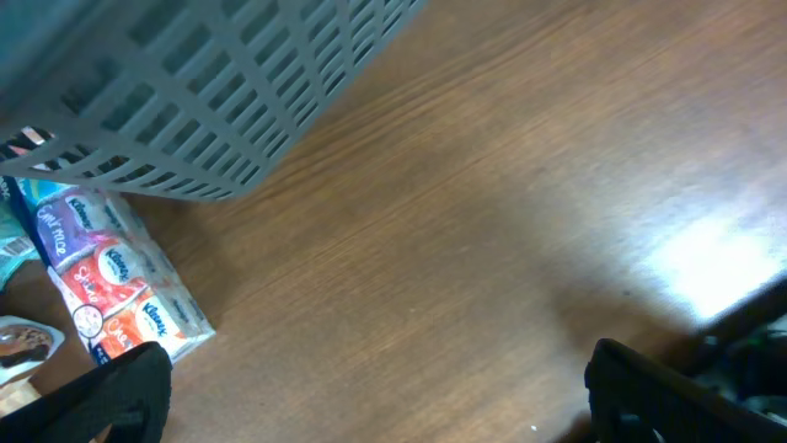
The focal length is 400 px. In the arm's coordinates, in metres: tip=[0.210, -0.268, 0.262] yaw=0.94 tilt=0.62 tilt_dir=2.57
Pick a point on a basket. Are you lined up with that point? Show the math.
Basket: pixel (167, 91)
Going straight down, the gripper lands at: (404, 309)
Offset right in the picture ≈ -0.108 m
Offset up in the picture ≈ 0.107 m
Picture right, in the arm's axes = (cos(yaw), sin(yaw)) = (cos(0.94), sin(0.94)) = (0.590, 0.808)
Picture up, in the arm's axes = (-sin(yaw), cos(yaw)) = (-0.808, 0.590)
Move = offset right * picture right + offset up * picture up = -0.108 * (0.590, 0.808) + 0.107 * (-0.808, 0.590) = (-0.150, -0.024) m
New position = tip + move = (0.210, -0.268) + (-0.150, -0.024) = (0.060, -0.292) m
Distance to move = sqrt((-0.150)^2 + (-0.024)^2) = 0.152 m
Lined up (within 0.02 m)? 0.152 >= 0.02, so no
